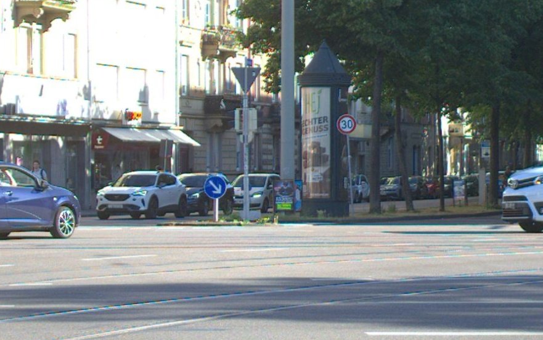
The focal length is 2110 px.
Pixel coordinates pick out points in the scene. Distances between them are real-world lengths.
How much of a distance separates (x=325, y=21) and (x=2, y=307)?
167ft

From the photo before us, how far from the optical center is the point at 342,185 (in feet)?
213

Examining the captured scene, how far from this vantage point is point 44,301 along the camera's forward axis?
66.2ft

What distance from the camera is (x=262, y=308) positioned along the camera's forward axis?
19.5 metres

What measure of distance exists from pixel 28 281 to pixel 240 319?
5.85m

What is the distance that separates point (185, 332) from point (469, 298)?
475 centimetres

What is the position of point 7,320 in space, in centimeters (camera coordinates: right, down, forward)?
(-226, 128, 1809)

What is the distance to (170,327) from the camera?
17.3 metres

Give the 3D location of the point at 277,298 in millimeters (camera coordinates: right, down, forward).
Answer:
(62, 1250, 20612)

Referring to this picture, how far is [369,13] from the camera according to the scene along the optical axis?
67.5 meters

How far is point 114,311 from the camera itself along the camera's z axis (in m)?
19.0

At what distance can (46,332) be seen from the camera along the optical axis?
16.8 metres

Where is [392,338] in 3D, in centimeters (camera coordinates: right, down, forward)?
(96, 132, 1661)

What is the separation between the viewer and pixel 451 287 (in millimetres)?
22445

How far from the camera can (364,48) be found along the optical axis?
70457 millimetres
